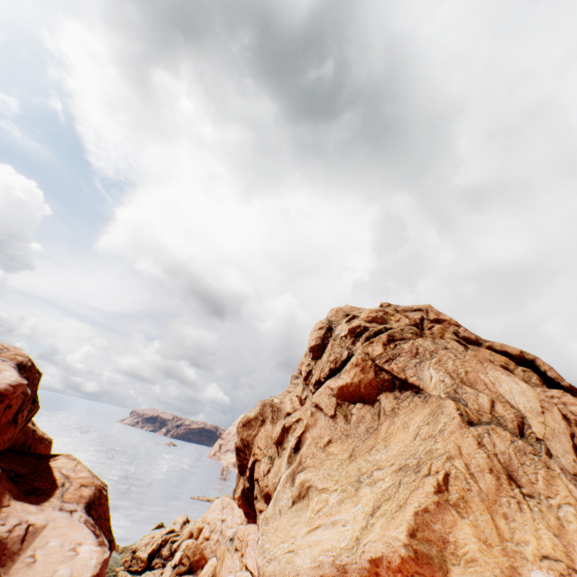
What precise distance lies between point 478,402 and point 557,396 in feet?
31.5

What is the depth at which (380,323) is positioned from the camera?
28.0 m

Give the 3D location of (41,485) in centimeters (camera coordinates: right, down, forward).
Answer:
(-1910, 1520, 2227)

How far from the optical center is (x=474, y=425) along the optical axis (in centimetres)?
1784

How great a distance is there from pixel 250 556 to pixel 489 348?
29.8 m

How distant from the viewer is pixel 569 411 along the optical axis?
21594 mm

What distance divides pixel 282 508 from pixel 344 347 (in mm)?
13121

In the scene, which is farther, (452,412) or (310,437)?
(310,437)

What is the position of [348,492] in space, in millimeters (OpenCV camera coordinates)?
(3344, 11391, 16094)

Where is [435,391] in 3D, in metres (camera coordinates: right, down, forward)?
(10.77, 7.54, 21.08)

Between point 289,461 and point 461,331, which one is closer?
point 289,461

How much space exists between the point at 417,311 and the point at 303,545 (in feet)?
83.3

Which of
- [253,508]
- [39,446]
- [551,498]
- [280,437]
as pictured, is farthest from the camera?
[39,446]

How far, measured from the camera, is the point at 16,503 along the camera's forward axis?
19484 mm

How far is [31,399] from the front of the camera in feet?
91.8

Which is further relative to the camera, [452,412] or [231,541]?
[231,541]

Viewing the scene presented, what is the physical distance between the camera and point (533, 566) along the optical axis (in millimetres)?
12367

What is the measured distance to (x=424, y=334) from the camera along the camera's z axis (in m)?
30.2

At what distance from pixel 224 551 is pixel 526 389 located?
39981mm

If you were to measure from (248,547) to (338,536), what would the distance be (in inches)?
699

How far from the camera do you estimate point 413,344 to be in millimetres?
24688

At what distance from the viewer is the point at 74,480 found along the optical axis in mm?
24203

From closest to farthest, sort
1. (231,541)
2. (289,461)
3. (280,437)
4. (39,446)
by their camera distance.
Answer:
1. (289,461)
2. (280,437)
3. (39,446)
4. (231,541)
